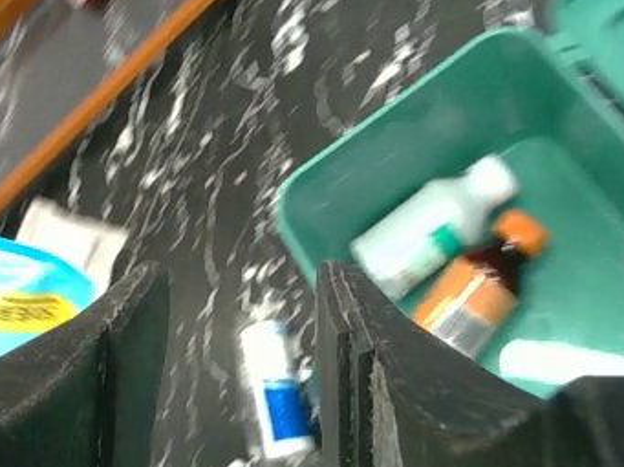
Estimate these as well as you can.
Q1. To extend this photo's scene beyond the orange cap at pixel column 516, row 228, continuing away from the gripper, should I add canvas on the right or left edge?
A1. right

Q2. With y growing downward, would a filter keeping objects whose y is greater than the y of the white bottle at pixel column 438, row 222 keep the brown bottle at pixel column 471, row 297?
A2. yes

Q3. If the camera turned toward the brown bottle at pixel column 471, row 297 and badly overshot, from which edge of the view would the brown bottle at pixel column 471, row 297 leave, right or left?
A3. left

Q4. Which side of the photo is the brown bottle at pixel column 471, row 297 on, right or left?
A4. right

